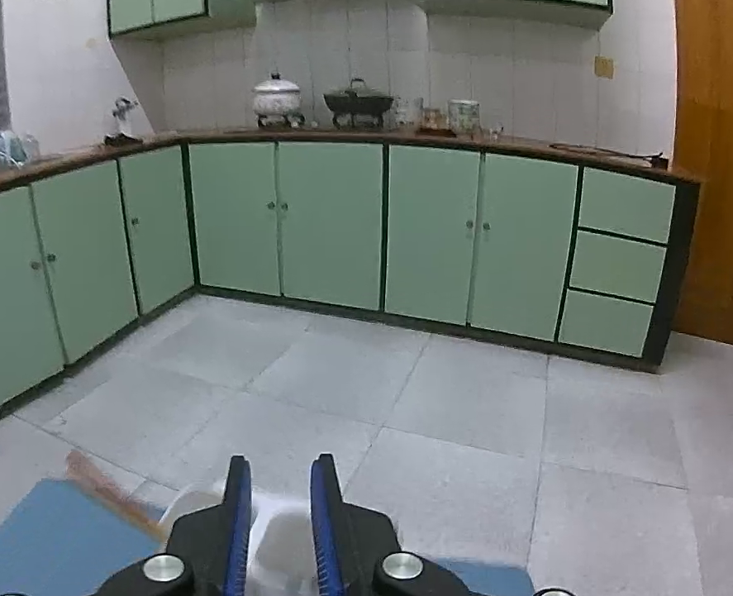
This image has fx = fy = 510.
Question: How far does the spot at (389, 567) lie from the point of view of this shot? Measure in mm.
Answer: 73

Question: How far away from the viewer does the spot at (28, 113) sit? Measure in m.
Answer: 1.790

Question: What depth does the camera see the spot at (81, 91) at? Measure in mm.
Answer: 2064

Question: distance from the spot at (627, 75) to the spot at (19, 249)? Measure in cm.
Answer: 252.0

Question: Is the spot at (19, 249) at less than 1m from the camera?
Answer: no

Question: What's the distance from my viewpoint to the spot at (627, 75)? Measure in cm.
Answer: 191.4

